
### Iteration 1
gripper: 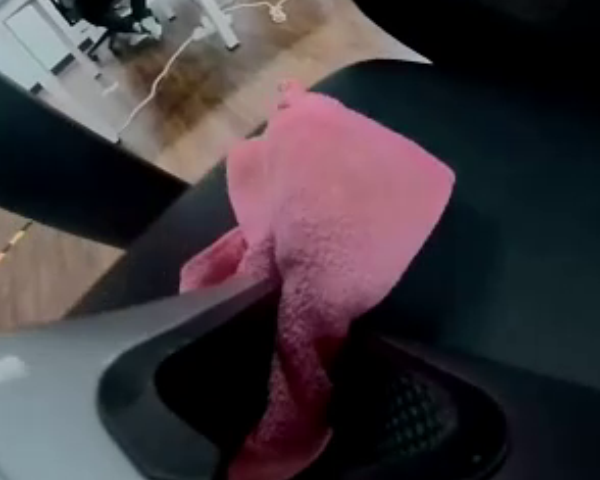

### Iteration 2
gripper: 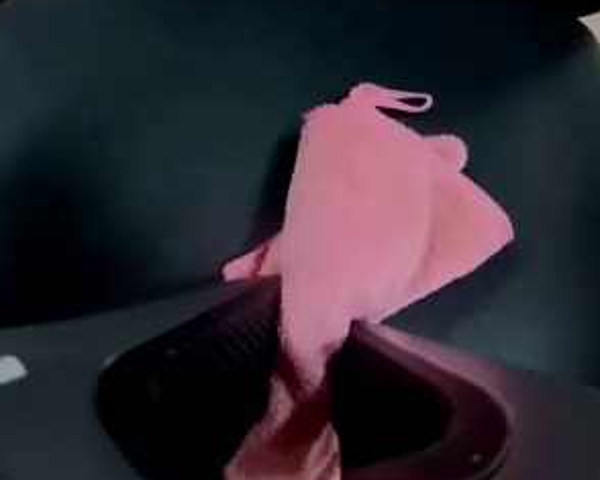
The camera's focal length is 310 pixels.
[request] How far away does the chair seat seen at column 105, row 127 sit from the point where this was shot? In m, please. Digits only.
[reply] 0.132
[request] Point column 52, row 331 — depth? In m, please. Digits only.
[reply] 0.055
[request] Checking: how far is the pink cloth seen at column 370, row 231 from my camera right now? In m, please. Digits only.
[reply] 0.115
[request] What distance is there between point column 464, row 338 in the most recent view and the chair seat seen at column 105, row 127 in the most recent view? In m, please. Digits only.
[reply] 0.184
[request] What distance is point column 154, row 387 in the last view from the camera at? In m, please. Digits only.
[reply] 0.059
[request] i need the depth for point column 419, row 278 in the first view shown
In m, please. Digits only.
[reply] 0.115
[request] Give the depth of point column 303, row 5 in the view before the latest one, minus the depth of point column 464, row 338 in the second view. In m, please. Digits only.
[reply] 1.043
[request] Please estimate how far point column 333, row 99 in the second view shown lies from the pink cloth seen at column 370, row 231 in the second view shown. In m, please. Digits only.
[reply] 0.069
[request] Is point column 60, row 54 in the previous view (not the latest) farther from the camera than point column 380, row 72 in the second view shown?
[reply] Yes
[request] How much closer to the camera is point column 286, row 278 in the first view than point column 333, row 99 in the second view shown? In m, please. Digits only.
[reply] 0.030
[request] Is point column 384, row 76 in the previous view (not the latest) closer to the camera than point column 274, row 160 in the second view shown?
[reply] No
